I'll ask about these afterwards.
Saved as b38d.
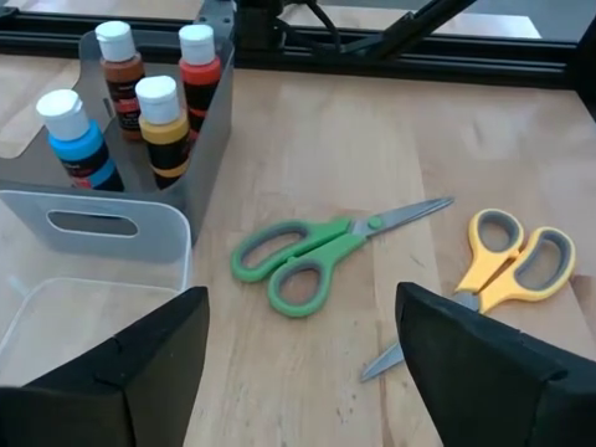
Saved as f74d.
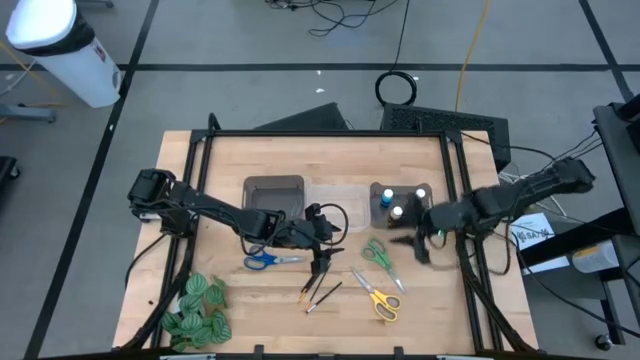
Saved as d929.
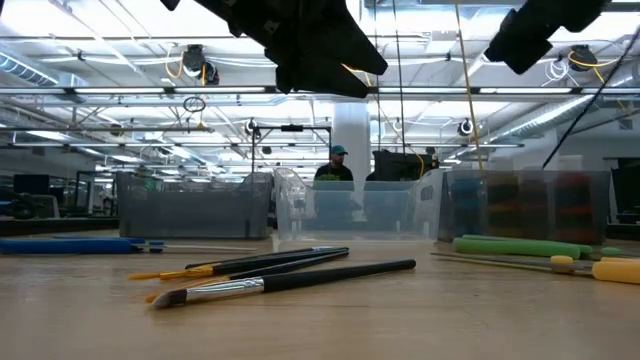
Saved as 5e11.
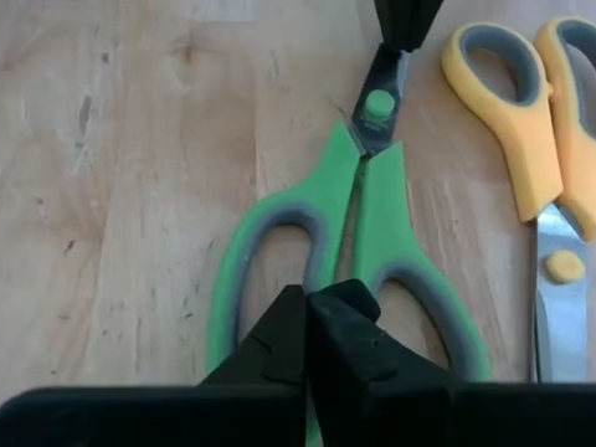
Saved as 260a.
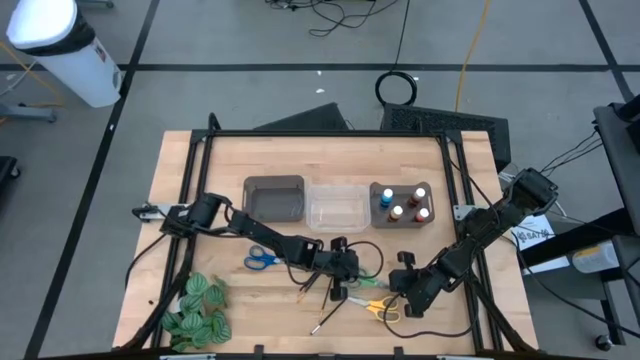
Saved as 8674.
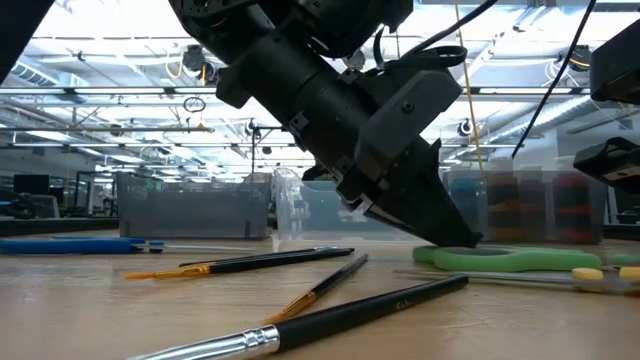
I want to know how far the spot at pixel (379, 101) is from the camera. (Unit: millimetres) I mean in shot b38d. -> 437
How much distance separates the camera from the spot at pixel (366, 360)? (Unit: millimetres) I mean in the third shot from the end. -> 66
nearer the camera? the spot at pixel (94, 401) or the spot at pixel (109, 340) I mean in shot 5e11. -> spot at pixel (94, 401)
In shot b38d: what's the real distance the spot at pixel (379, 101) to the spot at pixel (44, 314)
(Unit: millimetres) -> 369
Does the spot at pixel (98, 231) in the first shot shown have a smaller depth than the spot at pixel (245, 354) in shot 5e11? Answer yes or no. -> no
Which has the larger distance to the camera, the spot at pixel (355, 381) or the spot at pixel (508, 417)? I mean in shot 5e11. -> spot at pixel (355, 381)
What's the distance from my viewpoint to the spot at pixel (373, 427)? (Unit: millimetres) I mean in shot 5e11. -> 57
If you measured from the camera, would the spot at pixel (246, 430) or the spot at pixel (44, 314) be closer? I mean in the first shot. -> spot at pixel (246, 430)
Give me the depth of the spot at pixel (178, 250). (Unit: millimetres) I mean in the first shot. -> 265
